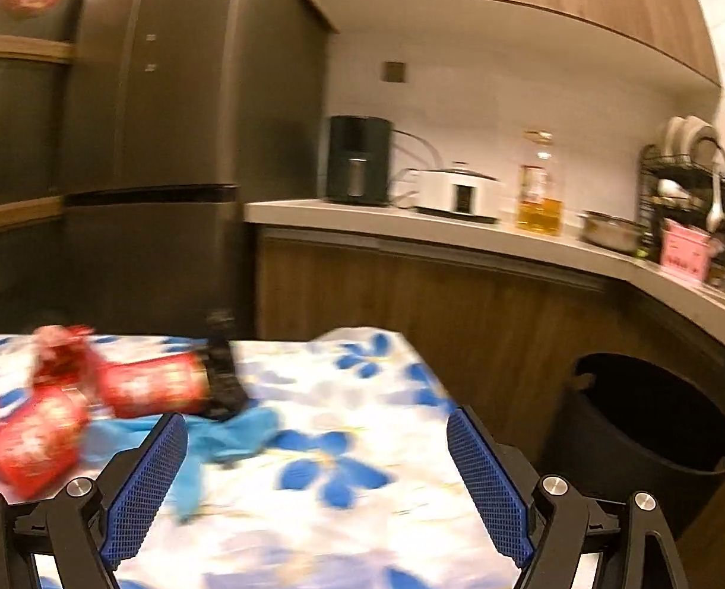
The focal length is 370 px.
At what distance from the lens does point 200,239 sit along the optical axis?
0.795 meters

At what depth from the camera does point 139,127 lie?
746mm

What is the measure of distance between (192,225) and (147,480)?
83.1 centimetres

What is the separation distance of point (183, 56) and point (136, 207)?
0.425 metres

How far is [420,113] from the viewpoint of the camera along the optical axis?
1239 millimetres

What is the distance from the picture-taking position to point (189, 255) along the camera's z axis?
2.672 feet

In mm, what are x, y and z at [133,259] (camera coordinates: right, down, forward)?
(-629, -108, 856)

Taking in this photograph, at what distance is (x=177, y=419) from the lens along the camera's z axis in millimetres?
96

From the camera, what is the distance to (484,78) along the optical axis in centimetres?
115.1

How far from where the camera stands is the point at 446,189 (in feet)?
3.263

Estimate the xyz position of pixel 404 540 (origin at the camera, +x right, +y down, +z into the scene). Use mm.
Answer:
(33, 160, 197)

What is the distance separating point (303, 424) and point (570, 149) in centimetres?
138.2

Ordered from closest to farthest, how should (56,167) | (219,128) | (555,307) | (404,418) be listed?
(404,418) < (219,128) < (555,307) < (56,167)

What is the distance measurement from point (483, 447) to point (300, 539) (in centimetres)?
15.8

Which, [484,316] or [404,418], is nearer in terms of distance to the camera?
[404,418]

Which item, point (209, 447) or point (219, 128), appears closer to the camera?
point (209, 447)

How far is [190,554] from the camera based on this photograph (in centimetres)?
15.4

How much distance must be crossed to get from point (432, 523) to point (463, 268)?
2.195 feet

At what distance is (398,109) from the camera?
1252mm

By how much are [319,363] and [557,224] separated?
96.0 centimetres

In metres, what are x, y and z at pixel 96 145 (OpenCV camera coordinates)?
(-0.767, -0.467, 0.792)

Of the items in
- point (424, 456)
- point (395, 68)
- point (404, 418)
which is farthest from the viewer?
point (395, 68)
